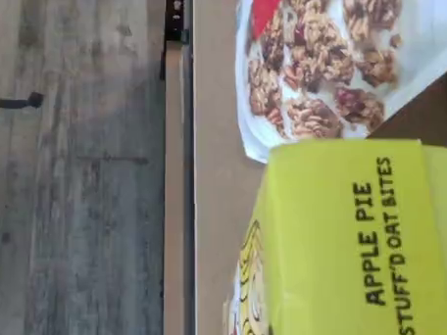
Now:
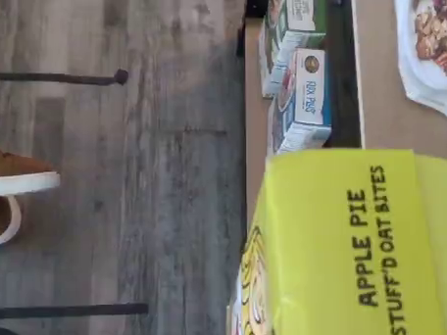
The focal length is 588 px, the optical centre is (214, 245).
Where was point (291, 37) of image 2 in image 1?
hidden
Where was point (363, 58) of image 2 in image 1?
[200, 107]
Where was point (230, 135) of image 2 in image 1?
[151, 163]
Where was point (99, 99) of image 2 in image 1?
[11, 123]
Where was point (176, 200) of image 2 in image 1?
[92, 231]
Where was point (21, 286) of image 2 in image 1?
out of view
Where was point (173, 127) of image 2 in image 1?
[91, 154]
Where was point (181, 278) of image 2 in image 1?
[95, 316]
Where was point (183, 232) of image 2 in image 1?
[99, 266]
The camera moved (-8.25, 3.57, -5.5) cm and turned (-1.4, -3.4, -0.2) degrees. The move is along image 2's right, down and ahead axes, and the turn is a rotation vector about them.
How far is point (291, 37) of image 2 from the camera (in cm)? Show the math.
Match in image 1: hidden, so can't triangulate
Depth ≈ 90.9 cm
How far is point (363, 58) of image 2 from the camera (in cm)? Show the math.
Match in image 1: (200, 107)
Lens distortion: small
Without the rotation = (200, 107) rotated by (1.4, 3.4, 0.2) degrees = (235, 92)
Parallax in x = 235 − 363 = -128 px
Pixels from centre = 235 − 214 = 21 px
Depth = (focal length × move right − pixels from centre × move ahead) ÷ parallax = (588 × (-8.25) − 21 × (-5.5)) ÷ (-128) = (-4851 − (-115.5)) ÷ (-128) = -4735.5 ÷ (-128) = 37.0 cm
